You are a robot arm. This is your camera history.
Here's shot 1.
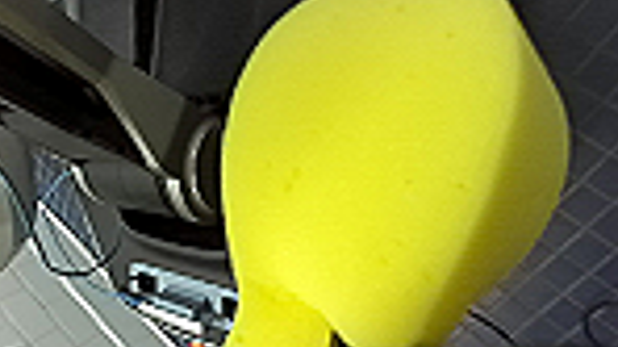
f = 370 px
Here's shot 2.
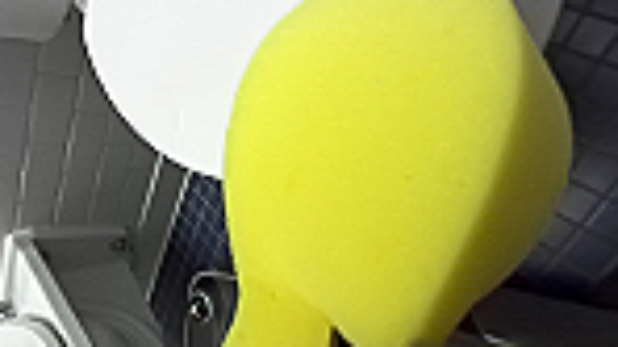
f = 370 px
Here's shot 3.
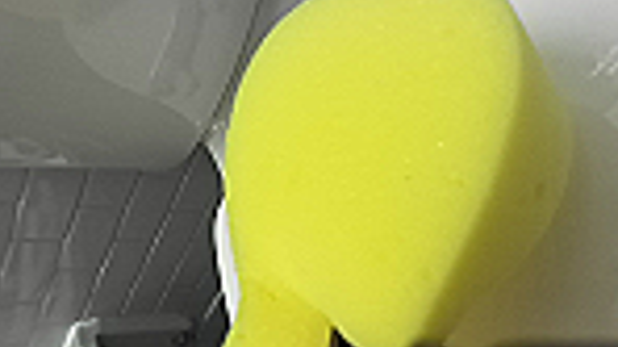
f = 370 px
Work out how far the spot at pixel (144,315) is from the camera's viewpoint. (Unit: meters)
Seen from the camera, the spot at pixel (144,315) lies at a depth of 0.881 m.

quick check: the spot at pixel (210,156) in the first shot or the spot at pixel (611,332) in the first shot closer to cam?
Comparing how far the spot at pixel (210,156) in the first shot and the spot at pixel (611,332) in the first shot are from the camera, the nearer is the spot at pixel (210,156) in the first shot.

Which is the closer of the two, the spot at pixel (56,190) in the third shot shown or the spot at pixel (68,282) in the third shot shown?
Comparing how far the spot at pixel (56,190) in the third shot shown and the spot at pixel (68,282) in the third shot shown are from the camera, the nearer is the spot at pixel (56,190) in the third shot shown.

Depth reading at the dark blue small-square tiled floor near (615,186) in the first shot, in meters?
The range from the camera to the dark blue small-square tiled floor near (615,186) in the first shot is 0.523 m.

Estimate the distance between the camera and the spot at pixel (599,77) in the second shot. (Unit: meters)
The range from the camera to the spot at pixel (599,77) in the second shot is 0.517 m.

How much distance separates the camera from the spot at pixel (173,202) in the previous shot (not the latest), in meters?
The depth of the spot at pixel (173,202) in the previous shot (not the latest) is 1.114 m.

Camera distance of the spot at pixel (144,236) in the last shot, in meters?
Seen from the camera, the spot at pixel (144,236) in the last shot lies at a depth of 0.749 m.

